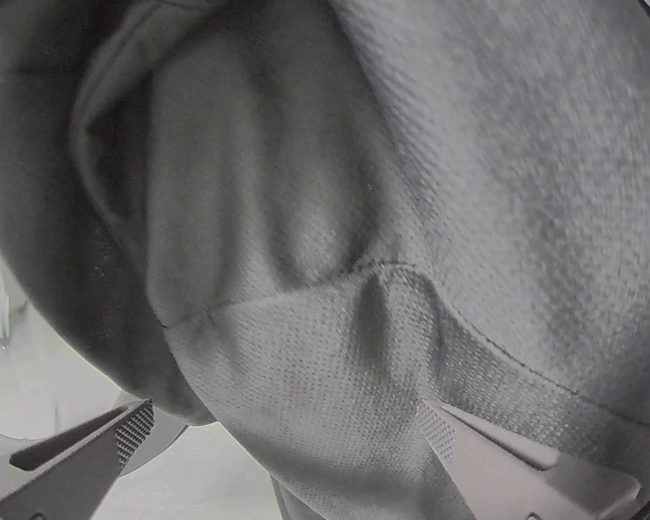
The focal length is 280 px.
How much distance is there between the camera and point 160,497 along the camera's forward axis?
1.284ft

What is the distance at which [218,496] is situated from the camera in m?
0.405

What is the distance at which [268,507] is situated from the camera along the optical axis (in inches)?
15.15

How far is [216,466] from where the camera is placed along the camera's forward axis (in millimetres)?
469

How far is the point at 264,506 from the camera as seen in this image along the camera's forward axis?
0.386 m

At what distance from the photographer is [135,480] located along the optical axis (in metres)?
0.422
